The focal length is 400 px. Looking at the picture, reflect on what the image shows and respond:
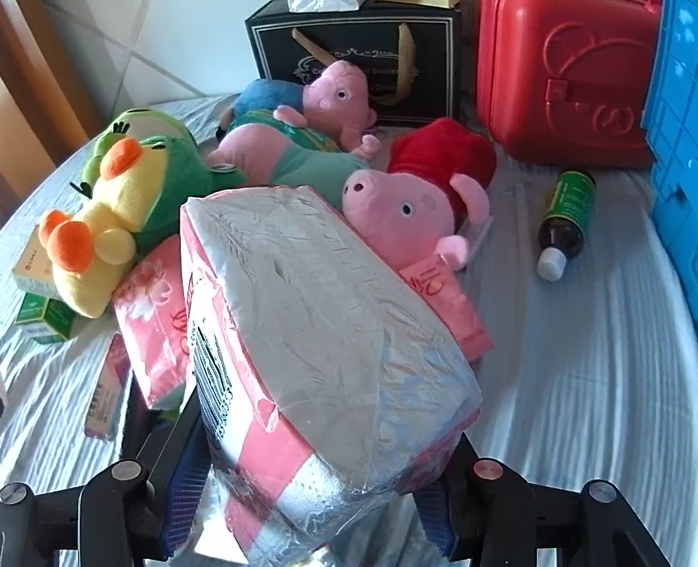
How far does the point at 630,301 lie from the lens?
34.5cm

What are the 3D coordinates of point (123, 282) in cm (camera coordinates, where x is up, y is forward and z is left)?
(0.1, 30.7, 19.1)

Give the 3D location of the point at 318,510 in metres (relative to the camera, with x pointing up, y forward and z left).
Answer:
(-0.044, 0.070, 0.005)

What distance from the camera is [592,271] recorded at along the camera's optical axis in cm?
37.1

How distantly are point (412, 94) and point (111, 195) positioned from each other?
1.290 feet

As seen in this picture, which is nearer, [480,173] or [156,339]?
[156,339]

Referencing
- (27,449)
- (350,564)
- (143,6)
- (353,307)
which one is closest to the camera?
(353,307)

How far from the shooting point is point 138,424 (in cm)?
28.8

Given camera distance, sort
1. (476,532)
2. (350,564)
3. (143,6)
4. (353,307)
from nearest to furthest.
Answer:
(476,532) → (353,307) → (350,564) → (143,6)

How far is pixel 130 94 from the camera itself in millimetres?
723

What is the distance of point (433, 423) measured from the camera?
0.234ft

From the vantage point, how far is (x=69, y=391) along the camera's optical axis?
35.0 cm

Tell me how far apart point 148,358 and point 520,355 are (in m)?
0.309

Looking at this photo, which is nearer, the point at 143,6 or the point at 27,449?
the point at 27,449

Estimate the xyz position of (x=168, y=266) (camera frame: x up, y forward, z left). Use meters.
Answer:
(0.014, 0.298, 0.143)

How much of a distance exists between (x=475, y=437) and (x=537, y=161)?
0.341 m

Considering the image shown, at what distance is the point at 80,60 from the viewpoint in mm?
650

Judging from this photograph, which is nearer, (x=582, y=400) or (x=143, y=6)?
(x=582, y=400)

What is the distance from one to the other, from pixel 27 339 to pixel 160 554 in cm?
50.2

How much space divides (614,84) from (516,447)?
0.393 meters

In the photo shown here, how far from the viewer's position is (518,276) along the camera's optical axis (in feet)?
1.233

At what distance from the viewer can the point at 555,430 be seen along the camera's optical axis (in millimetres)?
289

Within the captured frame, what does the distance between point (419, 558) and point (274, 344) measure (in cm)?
26.2
